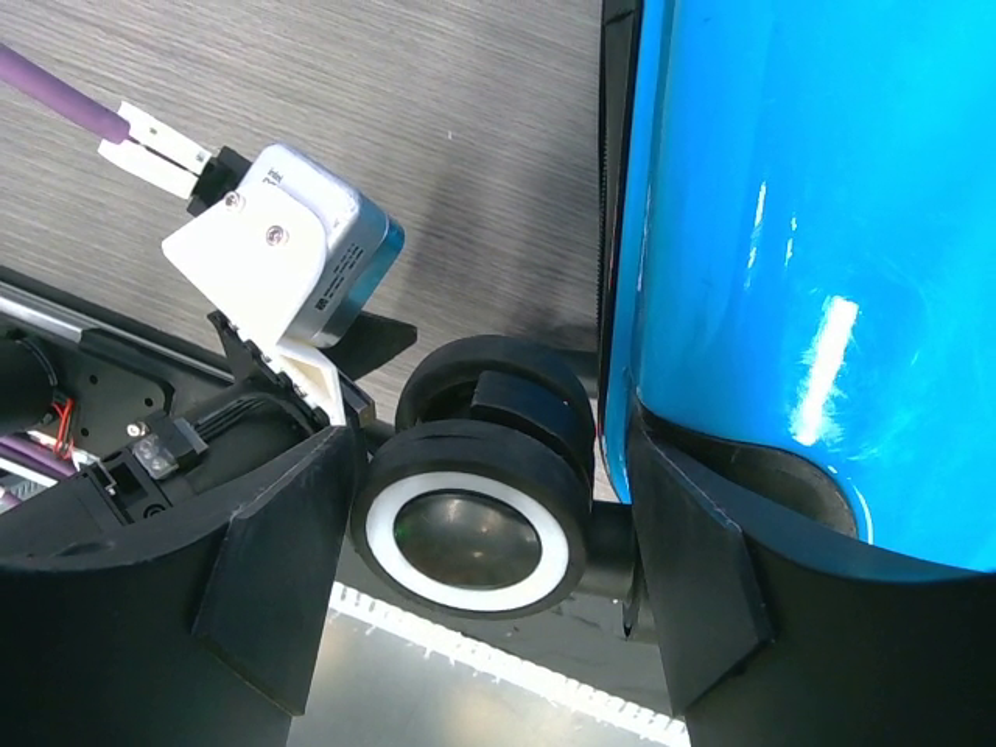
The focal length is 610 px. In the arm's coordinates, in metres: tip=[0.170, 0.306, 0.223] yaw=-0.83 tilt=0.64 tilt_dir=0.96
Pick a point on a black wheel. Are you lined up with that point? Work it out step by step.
Black wheel: pixel (469, 517)
Spot straight below the gripper: (488, 446)
Offset right in the image ~ -0.001 m
Offset up in the image ~ -0.010 m
Image right, in the arm's axes = (cos(yaw), sin(yaw)) = (cos(-0.83), sin(-0.83)) = (0.675, -0.738)
Image up, in the arm's axes = (-sin(yaw), cos(yaw)) = (0.738, 0.675)
Move = offset right * image right + offset up * image up = -0.001 * (0.675, -0.738) + (-0.010) * (0.738, 0.675) = (-0.008, -0.006) m
Goal = tip + move = (0.170, 0.306) + (-0.008, -0.006) = (0.162, 0.300) m
Distance to move = sqrt((-0.008)**2 + (-0.006)**2) = 0.010 m
Lined up (within 0.02 m)? 0.010 < 0.02, so yes
